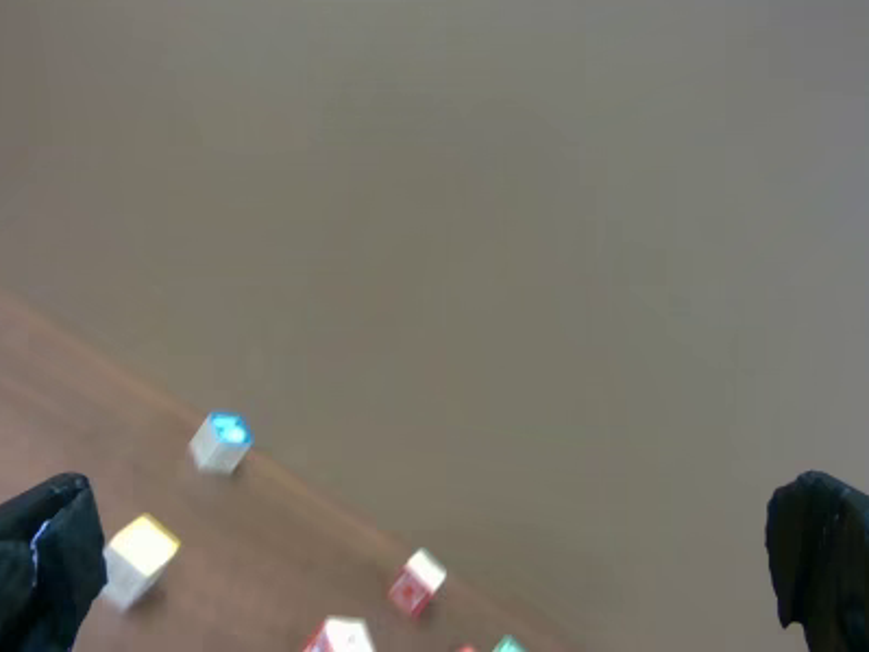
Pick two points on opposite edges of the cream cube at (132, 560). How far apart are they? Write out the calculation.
True size: about 3.4 cm
Endpoints: (112, 539), (153, 581)
Apparent size = sqrt((153 - 112)^2 + (581 - 539)^2) = 59 px
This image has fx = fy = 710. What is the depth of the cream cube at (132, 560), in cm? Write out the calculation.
Depth = focal length * true size / apparent size = 710 * 3.4 / 59 = 40.9 cm
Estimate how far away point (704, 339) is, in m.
0.588
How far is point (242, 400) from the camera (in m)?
0.603
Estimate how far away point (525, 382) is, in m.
0.597
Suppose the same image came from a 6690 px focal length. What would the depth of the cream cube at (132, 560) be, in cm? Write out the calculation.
Depth = focal length * true size / apparent size = 6690 * 3.4 / 59 = 385.5 cm
